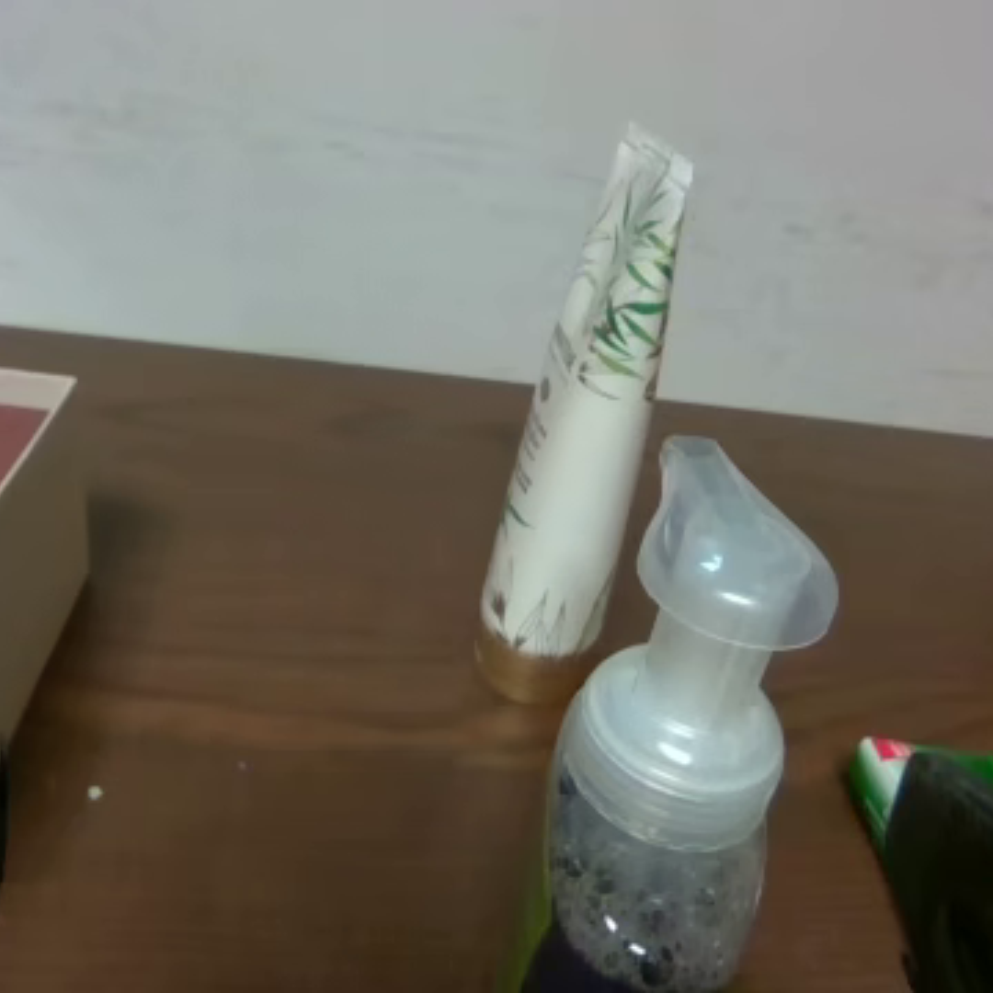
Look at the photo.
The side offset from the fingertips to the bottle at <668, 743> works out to 4.1 cm right.
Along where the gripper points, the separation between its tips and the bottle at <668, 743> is 6.0 cm.
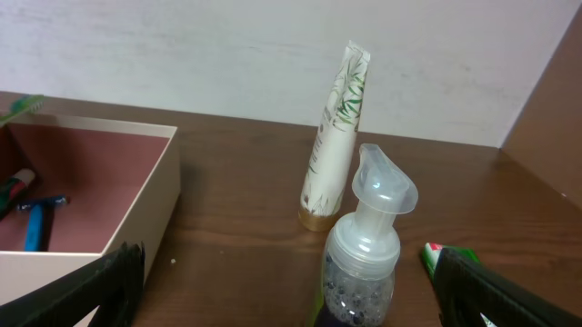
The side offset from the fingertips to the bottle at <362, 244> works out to 4.1 cm right.
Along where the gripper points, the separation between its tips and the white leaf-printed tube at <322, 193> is 21.1 cm.
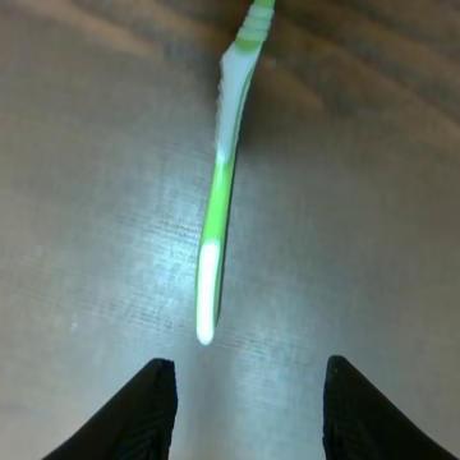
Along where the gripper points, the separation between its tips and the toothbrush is 7.5 cm.
